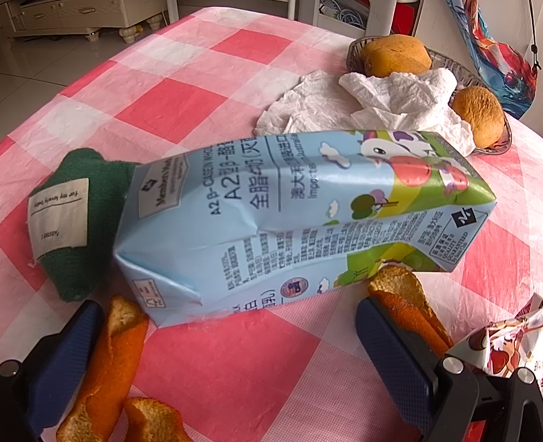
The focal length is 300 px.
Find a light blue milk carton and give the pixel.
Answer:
(294, 224)

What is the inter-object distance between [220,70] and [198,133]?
6.6 centimetres

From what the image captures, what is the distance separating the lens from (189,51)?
7.95 inches

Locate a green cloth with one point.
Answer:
[77, 224]

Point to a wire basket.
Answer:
[497,145]

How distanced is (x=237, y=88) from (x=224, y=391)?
0.163 metres

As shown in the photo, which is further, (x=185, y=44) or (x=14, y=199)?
(x=185, y=44)

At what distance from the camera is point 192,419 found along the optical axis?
0.079 meters

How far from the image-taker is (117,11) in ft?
3.023

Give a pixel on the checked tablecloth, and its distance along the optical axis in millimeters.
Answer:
[230,95], 171 millimeters

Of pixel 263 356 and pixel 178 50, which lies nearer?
pixel 263 356

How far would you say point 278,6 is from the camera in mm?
1382

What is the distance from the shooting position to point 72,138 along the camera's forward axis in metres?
0.143

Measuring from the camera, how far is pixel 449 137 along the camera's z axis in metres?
0.133

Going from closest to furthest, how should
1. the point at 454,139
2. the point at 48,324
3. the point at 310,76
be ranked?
the point at 48,324 → the point at 454,139 → the point at 310,76

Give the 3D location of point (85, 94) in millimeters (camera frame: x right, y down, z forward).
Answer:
(-124, -87, 167)

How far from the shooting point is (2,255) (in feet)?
0.326

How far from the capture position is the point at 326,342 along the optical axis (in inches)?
3.86

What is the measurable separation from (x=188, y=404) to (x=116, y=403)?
2.4 centimetres

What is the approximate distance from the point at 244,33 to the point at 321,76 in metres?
0.089

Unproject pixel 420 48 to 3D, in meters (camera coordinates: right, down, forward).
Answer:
(0.113, -0.123, 0.178)
